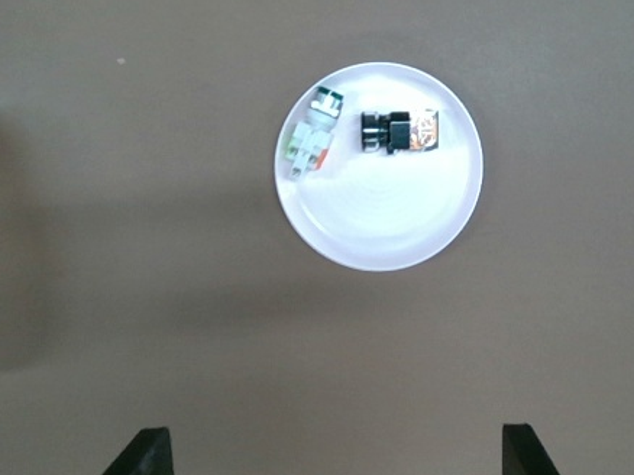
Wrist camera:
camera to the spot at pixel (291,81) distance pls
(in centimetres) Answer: approx. 50.8 cm
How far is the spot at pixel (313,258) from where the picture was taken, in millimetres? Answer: approx. 538 mm
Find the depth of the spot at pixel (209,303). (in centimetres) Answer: approx. 55.9 cm
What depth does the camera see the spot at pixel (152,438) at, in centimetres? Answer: approx. 14.5 cm
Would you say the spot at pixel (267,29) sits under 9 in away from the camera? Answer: no
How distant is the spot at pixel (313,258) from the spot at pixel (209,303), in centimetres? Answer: approx. 11.2 cm
